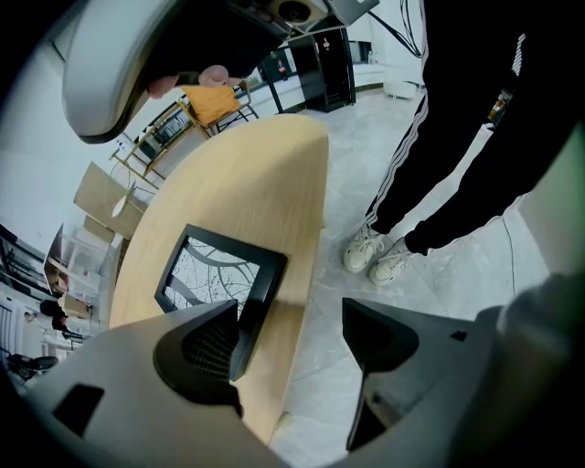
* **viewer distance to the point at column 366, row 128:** 0.846 metres.
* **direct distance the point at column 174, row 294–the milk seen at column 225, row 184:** Not visible.
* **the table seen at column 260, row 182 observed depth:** 0.175 metres.
